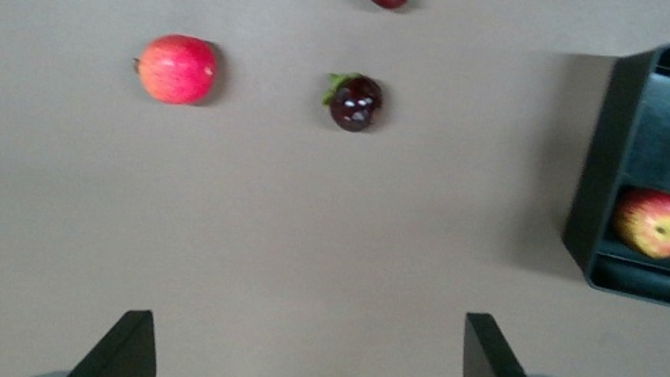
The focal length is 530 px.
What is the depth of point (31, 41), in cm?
62.1
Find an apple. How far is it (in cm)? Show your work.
Position in the image: (653, 220)
Edge pixels: (640, 252), (669, 195)
Size in pixels = sqrt((669 - 640)**2 + (252 - 195)**2) = 64 px
True size ~ 6.5 cm
Distance = focal length * true size / size in pixels = 530 * 6.5 / 64 = 53.8 cm
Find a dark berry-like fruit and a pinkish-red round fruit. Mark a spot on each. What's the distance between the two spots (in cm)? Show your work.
Dark berry-like fruit: at (354, 98), depth ~ 55.0 cm
Pinkish-red round fruit: at (176, 67), depth ~ 54.2 cm
Difference in the image plane ~ 18.6 cm
Depth difference = 55.0 - 54.2 = 0.8 cm
Straight-line distance = sqrt(difference in the image plane**2 + depth difference**2) = sqrt(18.6**2 + 0.8**2) = 18.6 cm
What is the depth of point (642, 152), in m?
0.586
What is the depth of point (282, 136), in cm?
61.4
